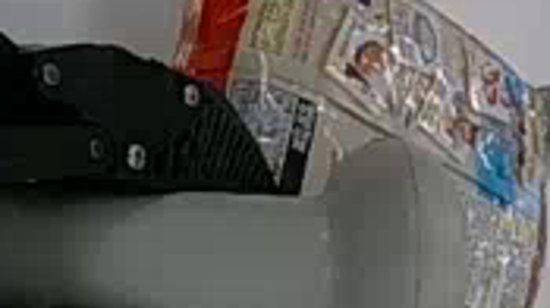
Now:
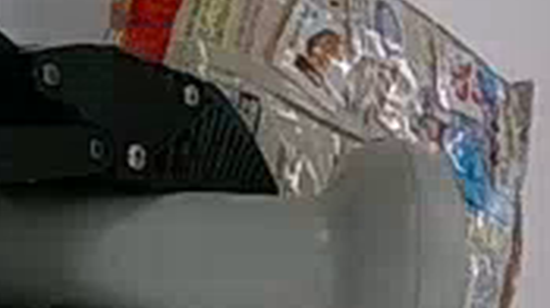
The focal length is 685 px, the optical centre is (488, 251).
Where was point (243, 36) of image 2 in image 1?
[300, 47]
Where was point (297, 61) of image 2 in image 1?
[346, 69]
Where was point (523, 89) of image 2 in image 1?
[546, 94]
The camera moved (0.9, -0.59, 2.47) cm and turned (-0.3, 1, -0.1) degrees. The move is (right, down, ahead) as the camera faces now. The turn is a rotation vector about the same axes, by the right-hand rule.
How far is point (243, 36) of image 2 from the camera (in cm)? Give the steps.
Match in image 1: (300, 47)
Lens distortion: small
With the camera's turn undone = (300, 47) rotated by (0.3, -1, 0.1) degrees = (287, 42)
Disparity in x = 287 − 243 = 44 px
Pixels from centre = 287 − 488 = -201 px
Depth = (focal length × move right − pixels from centre × move ahead) ÷ disparity = (685 × 0.9 − (-201) × 2.47) ÷ 44 = (616.5 − (-496.47)) ÷ 44 = 1112.97 ÷ 44 = 25.3 cm
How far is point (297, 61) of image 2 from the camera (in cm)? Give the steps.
Match in image 1: (346, 69)
Lens distortion: small
With the camera's turn undone = (346, 69) rotated by (0.3, -1, 0.1) degrees = (334, 64)
Disparity in x = 334 − 297 = 37 px
Pixels from centre = 334 − 488 = -154 px
Depth = (focal length × move right − pixels from centre × move ahead) ÷ disparity = (685 × 0.9 − (-154) × 2.47) ÷ 37 = (616.5 − (-380.38)) ÷ 37 = 996.88 ÷ 37 = 26.9 cm
